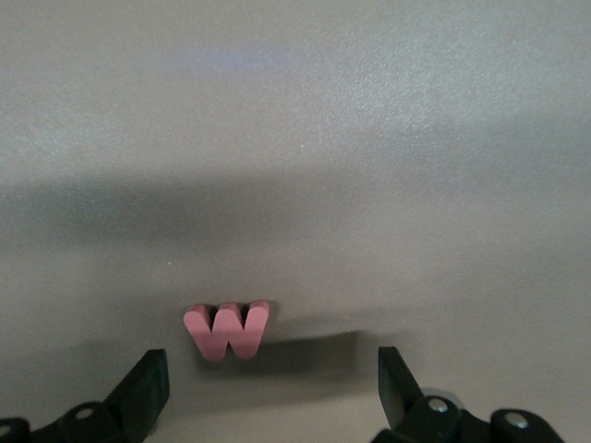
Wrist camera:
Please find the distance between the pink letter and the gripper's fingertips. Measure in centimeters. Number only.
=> 3.1
